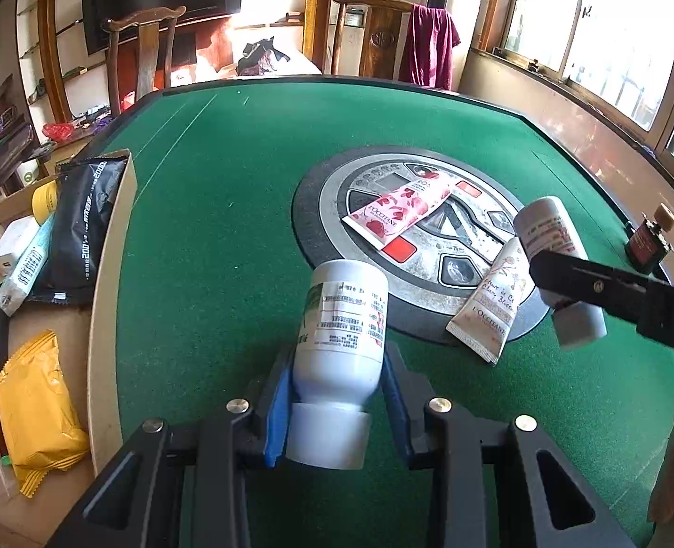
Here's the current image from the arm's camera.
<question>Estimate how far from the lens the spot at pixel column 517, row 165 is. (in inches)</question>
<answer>Roughly 13 inches.</answer>
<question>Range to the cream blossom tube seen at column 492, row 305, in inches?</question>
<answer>Roughly 6 inches.</answer>
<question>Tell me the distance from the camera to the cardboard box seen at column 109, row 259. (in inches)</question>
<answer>Roughly 6 inches.</answer>
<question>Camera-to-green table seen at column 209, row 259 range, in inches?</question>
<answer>Roughly 7 inches.</answer>
